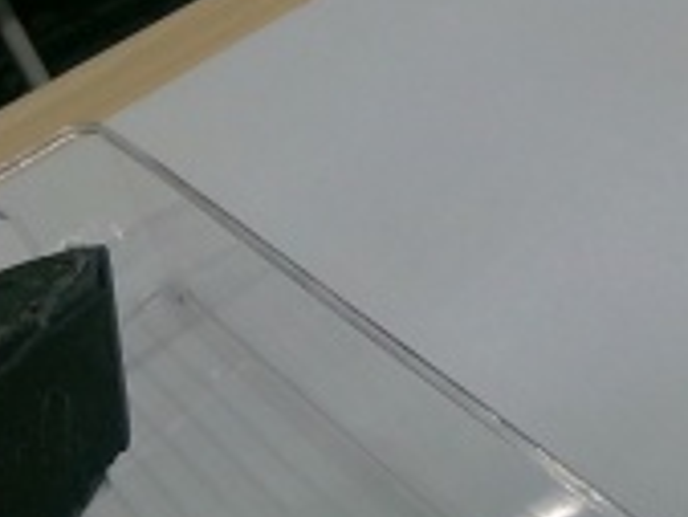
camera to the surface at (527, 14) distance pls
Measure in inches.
17.0 in.
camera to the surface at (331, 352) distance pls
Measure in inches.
12.4 in.
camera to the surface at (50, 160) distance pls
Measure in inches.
12.3 in.
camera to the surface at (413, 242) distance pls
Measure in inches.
13.5 in.
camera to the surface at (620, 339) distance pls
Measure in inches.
11.3 in.
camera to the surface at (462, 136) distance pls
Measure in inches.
14.9 in.
